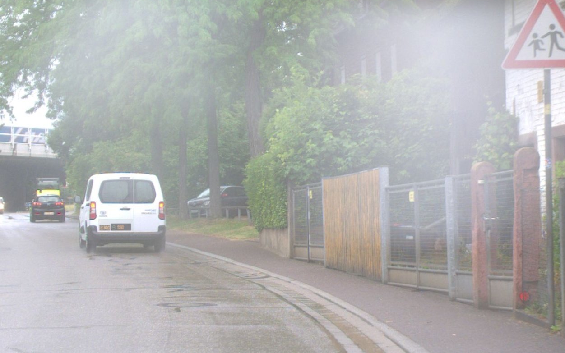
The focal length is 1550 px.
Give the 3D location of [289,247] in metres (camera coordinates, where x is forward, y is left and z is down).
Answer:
(32.14, -0.15, 1.46)

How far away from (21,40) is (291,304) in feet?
156

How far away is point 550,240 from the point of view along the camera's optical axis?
15.9 metres

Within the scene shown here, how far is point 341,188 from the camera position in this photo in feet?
86.0

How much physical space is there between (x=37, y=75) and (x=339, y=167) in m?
44.3

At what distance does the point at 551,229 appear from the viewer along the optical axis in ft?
52.2

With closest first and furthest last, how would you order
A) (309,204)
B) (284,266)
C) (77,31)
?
(284,266), (309,204), (77,31)

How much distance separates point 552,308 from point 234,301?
16.1ft

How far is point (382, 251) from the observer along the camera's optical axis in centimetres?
2318

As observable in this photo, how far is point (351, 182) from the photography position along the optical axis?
25393 millimetres

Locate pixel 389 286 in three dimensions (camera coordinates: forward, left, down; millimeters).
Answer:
(21971, -1528, 1561)

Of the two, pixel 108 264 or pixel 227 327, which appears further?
pixel 108 264

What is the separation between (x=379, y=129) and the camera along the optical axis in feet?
101

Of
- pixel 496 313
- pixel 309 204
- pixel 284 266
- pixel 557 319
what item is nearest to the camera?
pixel 557 319

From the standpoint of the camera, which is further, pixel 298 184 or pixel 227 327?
pixel 298 184

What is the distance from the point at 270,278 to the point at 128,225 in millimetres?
9863

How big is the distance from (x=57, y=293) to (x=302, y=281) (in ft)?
14.1

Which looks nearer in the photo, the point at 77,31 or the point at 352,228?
the point at 352,228

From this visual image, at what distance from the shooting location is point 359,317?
16959 mm

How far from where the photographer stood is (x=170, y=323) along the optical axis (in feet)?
53.5

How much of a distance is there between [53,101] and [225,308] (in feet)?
178

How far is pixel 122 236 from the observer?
34.1 metres

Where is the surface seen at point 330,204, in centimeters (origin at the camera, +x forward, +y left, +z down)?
(2779, -86, 49)
